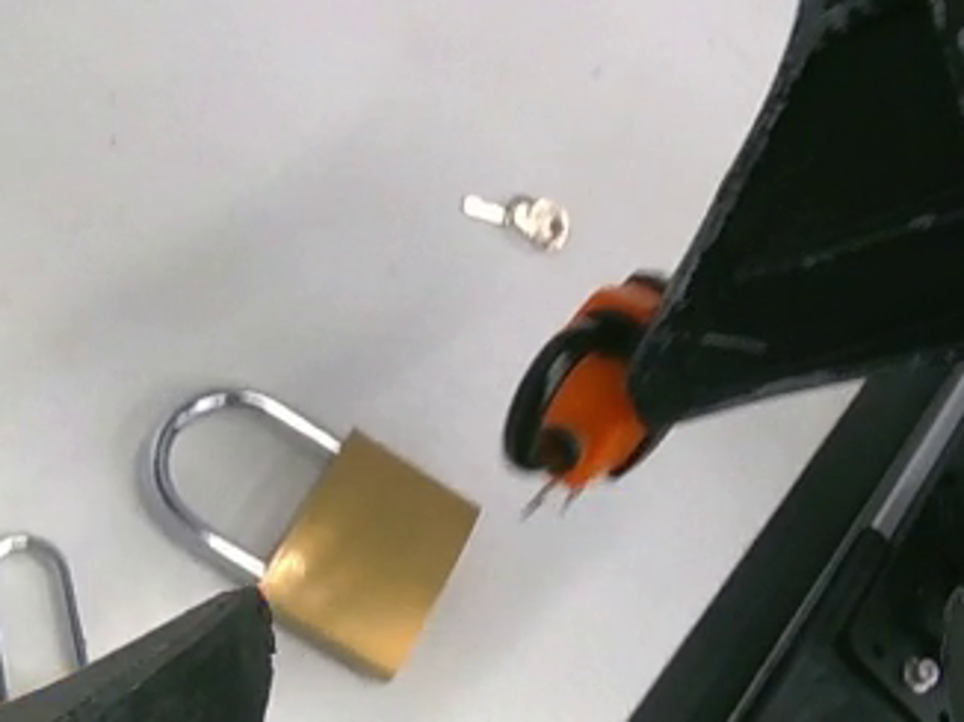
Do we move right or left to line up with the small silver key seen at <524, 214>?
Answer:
left
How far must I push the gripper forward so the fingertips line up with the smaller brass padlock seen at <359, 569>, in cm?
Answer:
12.1
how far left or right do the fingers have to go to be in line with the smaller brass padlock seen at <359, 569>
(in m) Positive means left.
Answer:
+0.077
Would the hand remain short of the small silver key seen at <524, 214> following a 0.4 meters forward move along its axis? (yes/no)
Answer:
No.
